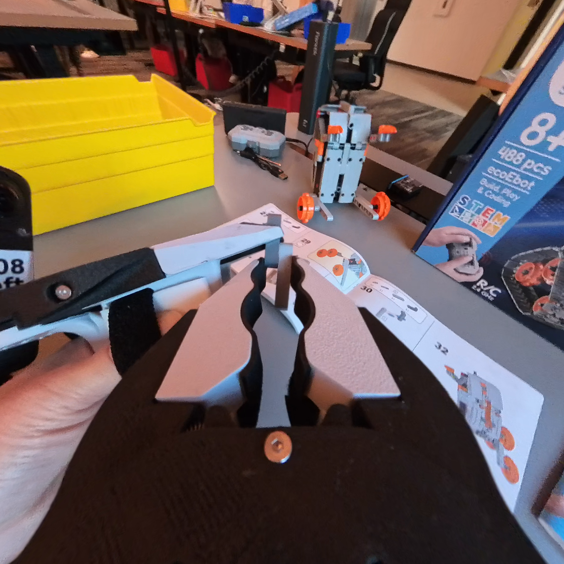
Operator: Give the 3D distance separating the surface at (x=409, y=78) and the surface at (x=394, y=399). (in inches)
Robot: 263.8in
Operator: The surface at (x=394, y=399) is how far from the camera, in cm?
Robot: 6.3cm
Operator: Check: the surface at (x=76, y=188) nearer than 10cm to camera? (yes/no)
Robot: no
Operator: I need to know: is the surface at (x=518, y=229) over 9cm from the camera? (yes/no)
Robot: yes
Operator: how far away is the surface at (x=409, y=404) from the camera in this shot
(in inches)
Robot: 2.4in
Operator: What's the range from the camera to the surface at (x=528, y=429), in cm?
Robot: 19.1cm
